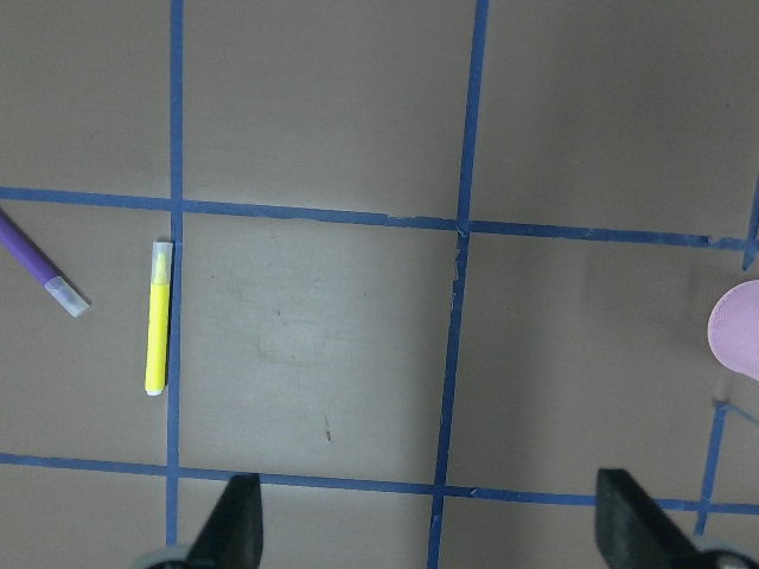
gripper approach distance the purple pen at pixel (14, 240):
306 millimetres
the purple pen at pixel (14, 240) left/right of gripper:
Left
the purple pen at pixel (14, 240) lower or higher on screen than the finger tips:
Higher
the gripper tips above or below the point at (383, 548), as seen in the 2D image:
Above
